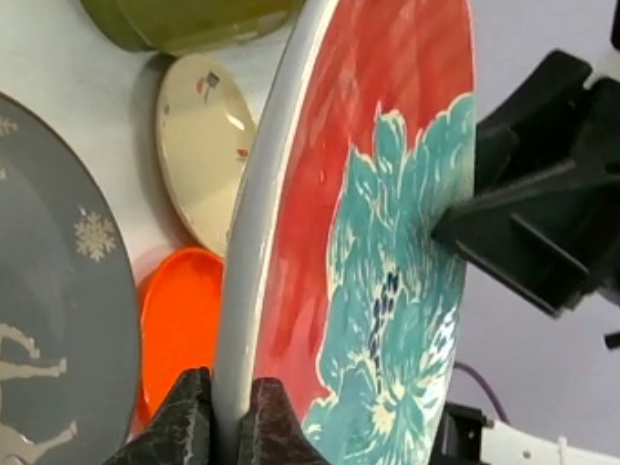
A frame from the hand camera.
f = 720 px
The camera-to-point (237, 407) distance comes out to 116 millimeters.
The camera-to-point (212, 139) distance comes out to 552 millimeters.
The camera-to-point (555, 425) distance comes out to 859 millimeters.
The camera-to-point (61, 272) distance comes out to 364 millimeters.
